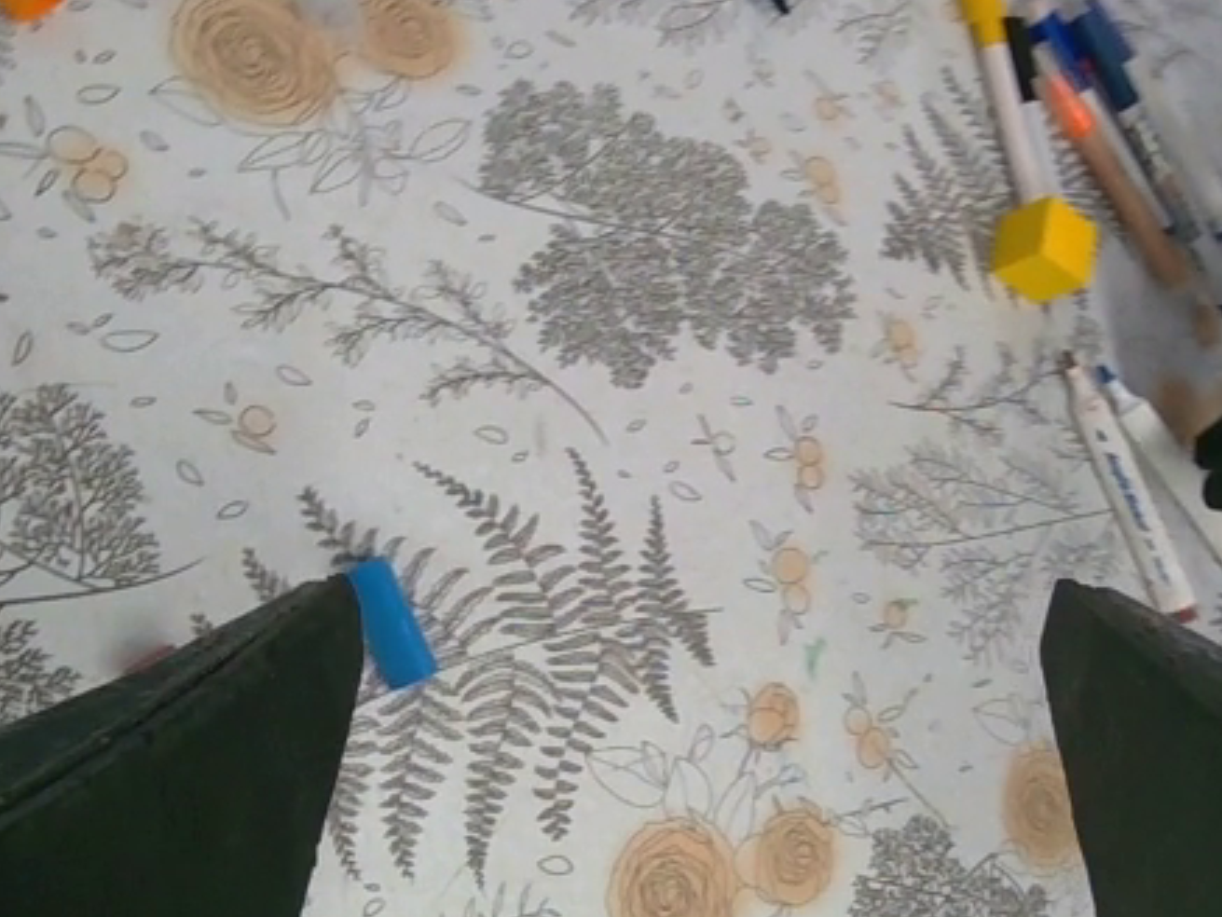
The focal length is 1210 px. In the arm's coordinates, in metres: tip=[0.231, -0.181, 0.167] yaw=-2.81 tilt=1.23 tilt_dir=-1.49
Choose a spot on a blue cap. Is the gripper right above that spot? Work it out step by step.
Blue cap: pixel (406, 672)
Where the gripper would land: (312, 698)
Offset right in the picture ~ 0.019 m
Offset up in the picture ~ 0.006 m
Picture right, in the arm's axes = (cos(yaw), sin(yaw)) = (cos(-2.81), sin(-2.81)) = (-0.946, -0.326)
Picture up, in the arm's axes = (-sin(yaw), cos(yaw)) = (0.326, -0.946)
Move = offset right * picture right + offset up * picture up = 0.019 * (-0.946, -0.326) + 0.006 * (0.326, -0.946) = (-0.016, -0.012) m
New position = tip + move = (0.231, -0.181) + (-0.016, -0.012) = (0.215, -0.193) m
Distance to move = sqrt((-0.016)**2 + (-0.012)**2) = 0.02000 m
Lined up (within 0.02 m)? 0.02000 >= 0.02, so no
